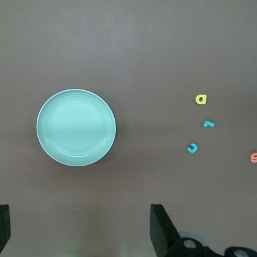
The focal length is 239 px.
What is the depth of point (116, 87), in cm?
59.5
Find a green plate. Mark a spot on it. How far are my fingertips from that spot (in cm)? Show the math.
Where the fingertips would meet: at (80, 209), depth ≈ 16.4 cm
Green plate: at (76, 127), depth ≈ 61.2 cm
Ahead = object depth - fingertip depth = 61.2 - 16.4 = 44.8 cm
Right of the fingertips ≈ -3.9 cm
Down from the fingertips ≈ -4.3 cm
Distance = √(ahead² + right² + down²) = √(44.8² + (-3.9)² + (-4.3)²) = 45.2 cm
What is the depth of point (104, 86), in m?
0.595
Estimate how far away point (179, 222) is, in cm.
66.2
